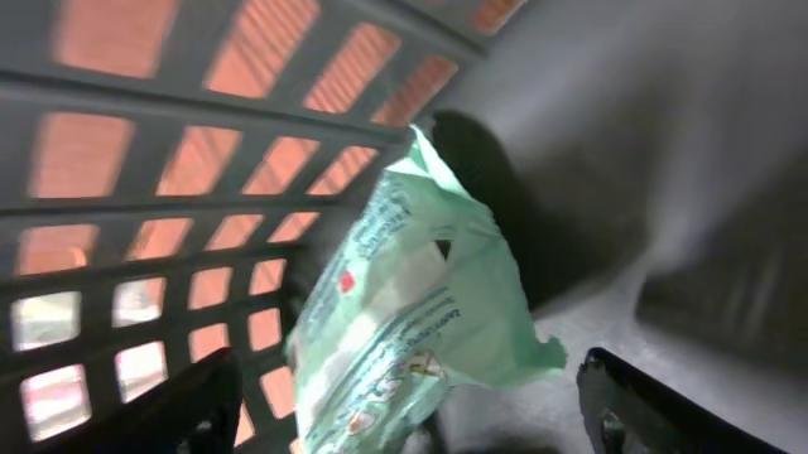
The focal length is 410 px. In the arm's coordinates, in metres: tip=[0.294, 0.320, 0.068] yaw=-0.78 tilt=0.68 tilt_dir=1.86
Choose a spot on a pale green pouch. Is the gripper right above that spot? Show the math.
Pale green pouch: pixel (413, 328)
Going straight down, the gripper lands at: (410, 367)
Offset right in the image ≈ -0.001 m
Offset up in the image ≈ 0.009 m
Image right, in the arm's axes = (cos(yaw), sin(yaw)) = (cos(-0.78), sin(-0.78)) = (0.711, -0.703)
Image up, in the arm's axes = (-sin(yaw), cos(yaw)) = (0.703, 0.711)
Move = offset right × image right + offset up × image up = -0.001 × (0.711, -0.703) + 0.009 × (0.703, 0.711) = (0.006, 0.007) m
New position = tip + move = (0.294, 0.320) + (0.006, 0.007) = (0.300, 0.327) m
Distance to move = √(0.006² + 0.007²) = 0.009 m
Lined up (within 0.02 m)? 0.009 < 0.02, so yes
